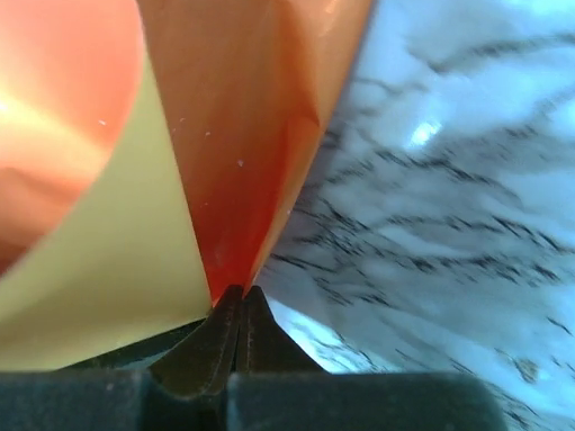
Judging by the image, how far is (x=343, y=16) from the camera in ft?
0.298

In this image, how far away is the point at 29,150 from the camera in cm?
15.0

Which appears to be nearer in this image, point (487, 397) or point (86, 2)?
point (487, 397)

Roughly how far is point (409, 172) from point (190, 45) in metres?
0.063

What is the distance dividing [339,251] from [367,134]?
0.036 m

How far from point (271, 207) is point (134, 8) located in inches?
2.45

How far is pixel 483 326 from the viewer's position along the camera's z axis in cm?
10.6

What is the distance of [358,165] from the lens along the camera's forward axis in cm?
10.8

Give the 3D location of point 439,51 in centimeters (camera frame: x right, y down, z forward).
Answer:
(2.8, -3.1, 8.5)

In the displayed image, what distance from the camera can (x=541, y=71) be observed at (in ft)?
0.252

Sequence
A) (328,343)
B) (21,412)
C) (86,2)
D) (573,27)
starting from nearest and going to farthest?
(21,412), (573,27), (86,2), (328,343)

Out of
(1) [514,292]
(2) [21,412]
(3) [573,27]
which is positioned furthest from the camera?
(1) [514,292]

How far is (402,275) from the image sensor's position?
114mm

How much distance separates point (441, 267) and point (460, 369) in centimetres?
3.1

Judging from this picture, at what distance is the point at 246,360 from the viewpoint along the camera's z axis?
0.271 feet

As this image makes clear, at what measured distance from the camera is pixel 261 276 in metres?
0.152

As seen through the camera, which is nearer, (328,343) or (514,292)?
(514,292)

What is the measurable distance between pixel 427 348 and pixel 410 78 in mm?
71

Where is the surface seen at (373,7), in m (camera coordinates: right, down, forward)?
(0.017, -0.041, 0.089)

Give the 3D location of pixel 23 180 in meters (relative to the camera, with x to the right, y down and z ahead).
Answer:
(-0.095, -0.013, 0.154)

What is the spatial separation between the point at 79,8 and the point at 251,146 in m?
0.060

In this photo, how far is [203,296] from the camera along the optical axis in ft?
0.403
